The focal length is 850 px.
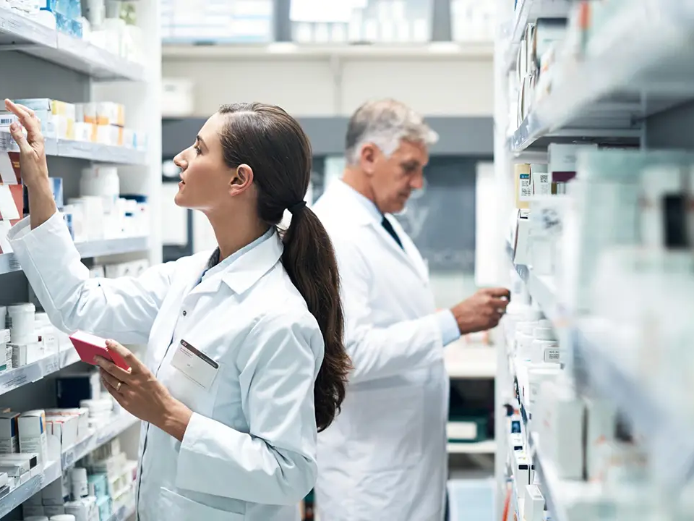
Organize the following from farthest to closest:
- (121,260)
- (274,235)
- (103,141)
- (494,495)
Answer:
(494,495) → (121,260) → (103,141) → (274,235)

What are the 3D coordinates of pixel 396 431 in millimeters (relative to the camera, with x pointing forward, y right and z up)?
(3072, 179, -619)

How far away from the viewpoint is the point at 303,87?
5.29 meters

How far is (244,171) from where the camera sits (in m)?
2.17

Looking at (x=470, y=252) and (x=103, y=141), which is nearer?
(x=103, y=141)

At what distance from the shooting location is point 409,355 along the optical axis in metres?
2.95

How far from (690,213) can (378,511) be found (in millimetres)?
2375

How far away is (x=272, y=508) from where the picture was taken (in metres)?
2.13

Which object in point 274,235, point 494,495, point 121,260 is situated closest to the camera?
point 274,235

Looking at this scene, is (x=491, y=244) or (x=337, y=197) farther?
(x=491, y=244)

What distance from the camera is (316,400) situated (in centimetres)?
232

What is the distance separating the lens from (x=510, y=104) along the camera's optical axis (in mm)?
2711

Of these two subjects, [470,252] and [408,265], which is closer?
[408,265]

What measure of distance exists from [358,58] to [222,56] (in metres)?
0.84

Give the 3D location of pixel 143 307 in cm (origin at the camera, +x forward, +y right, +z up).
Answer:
(249, -60, -14)

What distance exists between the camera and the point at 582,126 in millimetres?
1707

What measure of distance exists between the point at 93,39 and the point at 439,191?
8.38 ft

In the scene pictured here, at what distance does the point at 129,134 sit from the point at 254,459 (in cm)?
159

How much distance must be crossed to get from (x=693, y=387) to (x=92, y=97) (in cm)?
304

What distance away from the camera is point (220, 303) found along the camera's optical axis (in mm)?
2142

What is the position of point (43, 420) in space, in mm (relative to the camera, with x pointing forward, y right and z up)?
(2491, -893, -469)

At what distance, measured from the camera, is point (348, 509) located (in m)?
3.08

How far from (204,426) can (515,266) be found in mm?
861
